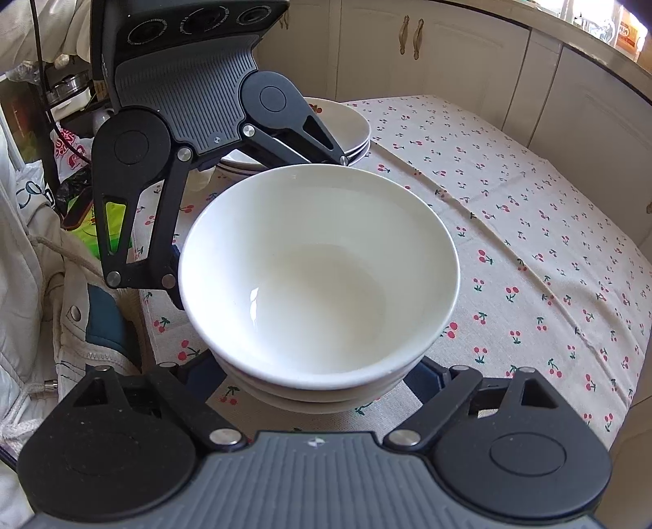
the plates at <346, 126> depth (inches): 13.0
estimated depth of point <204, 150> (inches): 5.4
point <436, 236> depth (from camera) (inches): 4.7
